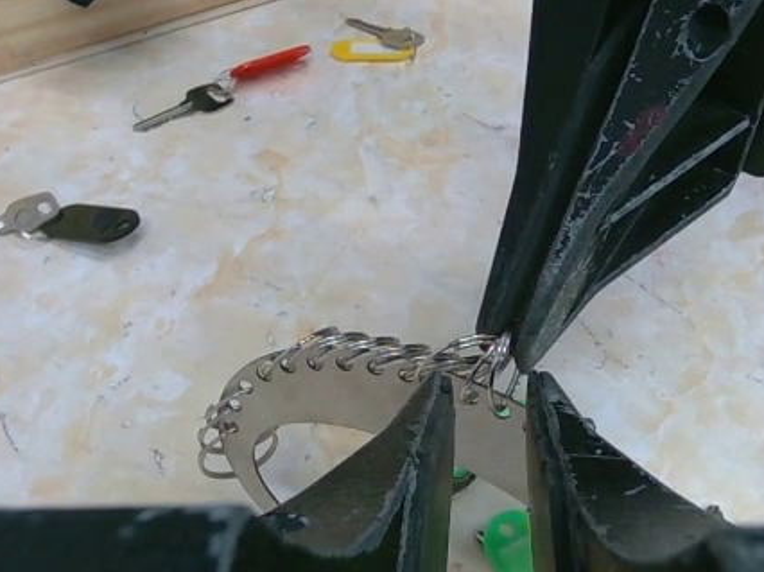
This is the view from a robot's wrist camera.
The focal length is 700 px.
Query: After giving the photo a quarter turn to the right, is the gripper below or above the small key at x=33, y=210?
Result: below
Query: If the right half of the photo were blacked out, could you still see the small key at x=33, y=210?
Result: yes
